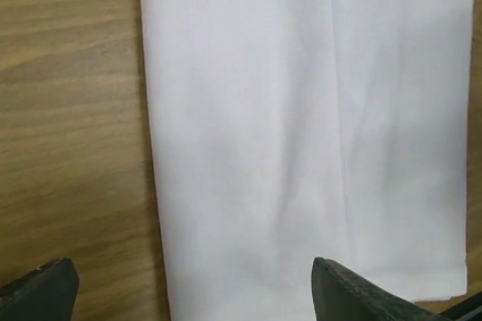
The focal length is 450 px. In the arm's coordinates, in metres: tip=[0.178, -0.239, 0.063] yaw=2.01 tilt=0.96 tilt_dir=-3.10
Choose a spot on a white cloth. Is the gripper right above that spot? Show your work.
White cloth: pixel (306, 60)
Spot straight below the gripper: (143, 253)
Offset right in the picture ~ 0.081 m
Offset up in the picture ~ 0.091 m
Picture right, in the arm's axes = (cos(yaw), sin(yaw)) = (cos(2.01), sin(2.01)) = (-0.425, 0.905)
Picture up, in the arm's axes = (-sin(yaw), cos(yaw)) = (-0.905, -0.425)
Move = offset right * picture right + offset up * picture up = 0.081 * (-0.425, 0.905) + 0.091 * (-0.905, -0.425) = (-0.117, 0.035) m
New position = tip + move = (0.178, -0.239) + (-0.117, 0.035) = (0.061, -0.204) m
Distance to move = sqrt((-0.117)**2 + 0.035**2) = 0.122 m
Lined up (within 0.02 m)? 0.122 >= 0.02, so no
